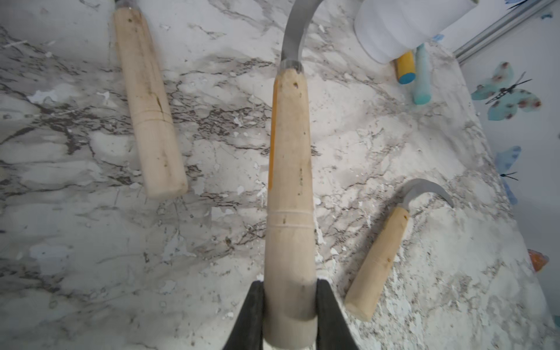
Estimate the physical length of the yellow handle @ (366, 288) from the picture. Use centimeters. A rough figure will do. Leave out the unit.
12
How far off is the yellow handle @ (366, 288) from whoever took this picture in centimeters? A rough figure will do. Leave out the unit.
17
